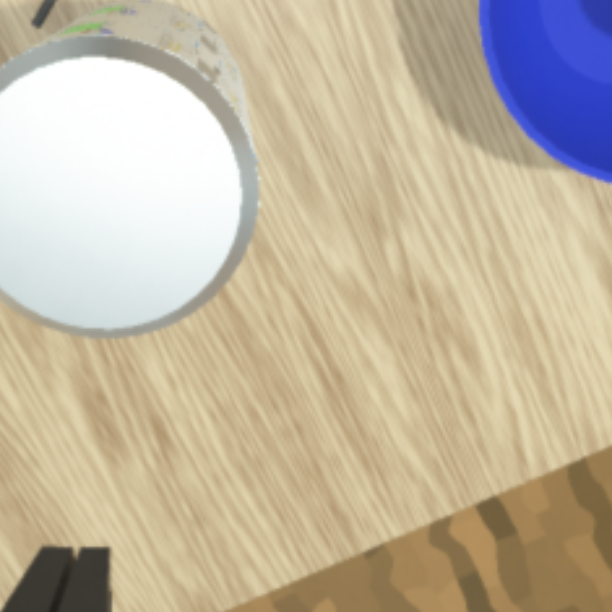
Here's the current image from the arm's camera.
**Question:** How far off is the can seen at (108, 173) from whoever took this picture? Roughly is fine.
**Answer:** 19cm

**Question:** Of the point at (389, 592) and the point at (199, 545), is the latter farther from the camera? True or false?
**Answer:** false

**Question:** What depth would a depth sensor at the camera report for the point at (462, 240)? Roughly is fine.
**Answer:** 33cm

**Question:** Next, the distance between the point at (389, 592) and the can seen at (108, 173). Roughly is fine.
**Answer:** 136cm

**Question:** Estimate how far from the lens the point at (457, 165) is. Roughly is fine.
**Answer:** 32cm

